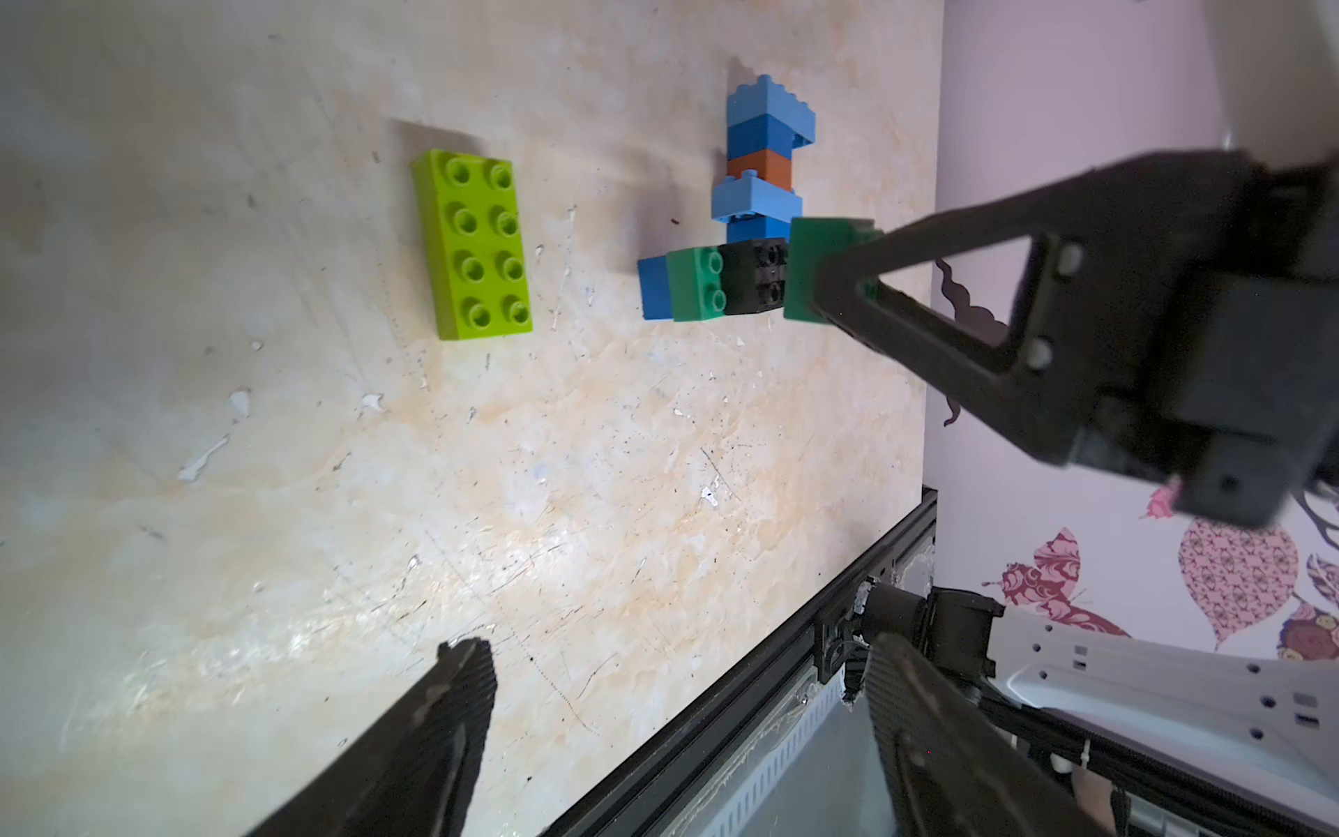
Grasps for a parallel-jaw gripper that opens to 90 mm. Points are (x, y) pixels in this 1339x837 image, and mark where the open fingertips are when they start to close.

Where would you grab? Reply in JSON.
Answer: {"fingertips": [[396, 252], [530, 255]]}

